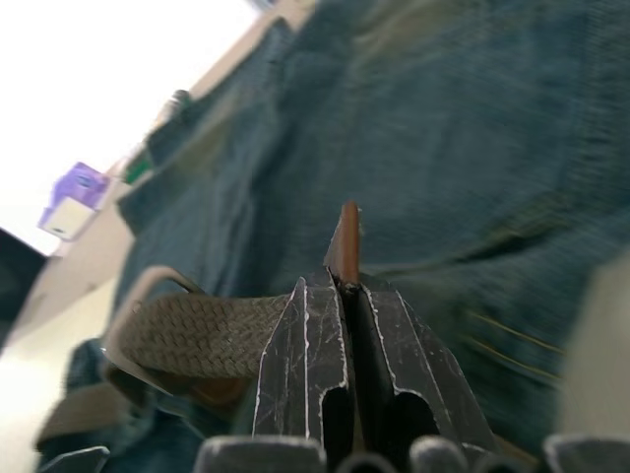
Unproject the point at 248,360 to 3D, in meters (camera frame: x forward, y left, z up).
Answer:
(0.121, 0.021, -0.038)

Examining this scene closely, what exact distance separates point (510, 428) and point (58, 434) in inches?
9.36

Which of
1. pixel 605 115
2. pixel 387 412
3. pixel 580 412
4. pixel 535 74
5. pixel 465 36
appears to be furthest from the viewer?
pixel 465 36

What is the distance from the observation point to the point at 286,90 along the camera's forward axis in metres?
0.307

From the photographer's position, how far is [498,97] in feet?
0.561

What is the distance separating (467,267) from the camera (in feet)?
0.455

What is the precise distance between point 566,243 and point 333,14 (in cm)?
28.8

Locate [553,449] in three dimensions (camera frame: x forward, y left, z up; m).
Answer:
(0.050, -0.031, -0.027)

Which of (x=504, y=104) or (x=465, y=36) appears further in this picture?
(x=465, y=36)

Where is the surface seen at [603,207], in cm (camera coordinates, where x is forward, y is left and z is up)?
(11.9, -9.0, 0.9)

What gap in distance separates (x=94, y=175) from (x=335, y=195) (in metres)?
0.701

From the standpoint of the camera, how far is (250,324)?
0.128 m

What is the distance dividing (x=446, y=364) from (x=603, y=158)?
10.7 cm

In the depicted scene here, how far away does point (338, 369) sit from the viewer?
6.1 centimetres

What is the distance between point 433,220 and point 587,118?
0.065m

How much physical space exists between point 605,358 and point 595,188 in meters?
0.053

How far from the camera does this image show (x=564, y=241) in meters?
0.121

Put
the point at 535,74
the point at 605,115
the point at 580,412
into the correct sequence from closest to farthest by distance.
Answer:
the point at 580,412 → the point at 605,115 → the point at 535,74

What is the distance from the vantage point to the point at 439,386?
61mm

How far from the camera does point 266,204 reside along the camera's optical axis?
25.1cm

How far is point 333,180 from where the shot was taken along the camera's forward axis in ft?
0.743

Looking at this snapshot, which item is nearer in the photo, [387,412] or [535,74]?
[387,412]

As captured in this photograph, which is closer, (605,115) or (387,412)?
(387,412)
